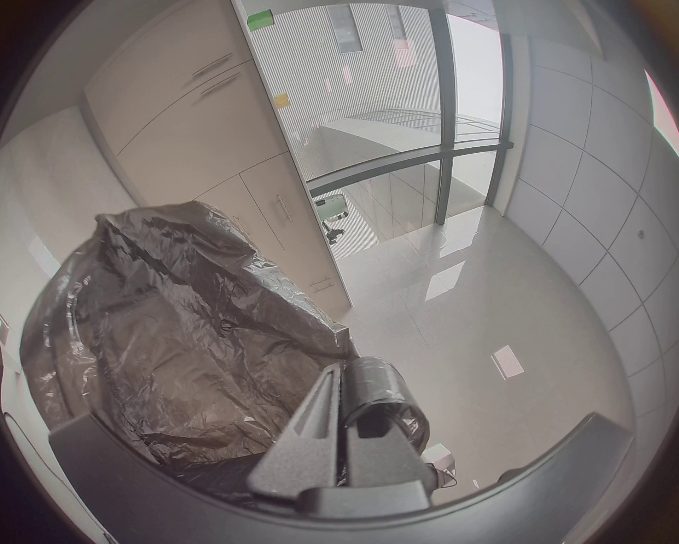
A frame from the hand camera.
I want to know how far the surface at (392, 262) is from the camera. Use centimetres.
About 171.7 centimetres.
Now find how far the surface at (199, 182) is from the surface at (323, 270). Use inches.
That's roughly 32.0 inches.
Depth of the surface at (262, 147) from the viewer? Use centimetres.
I'd say 57.9 centimetres.
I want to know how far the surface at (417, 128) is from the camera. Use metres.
1.138 metres.
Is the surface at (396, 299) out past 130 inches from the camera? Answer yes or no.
no
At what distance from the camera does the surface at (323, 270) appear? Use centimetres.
114.7 centimetres.
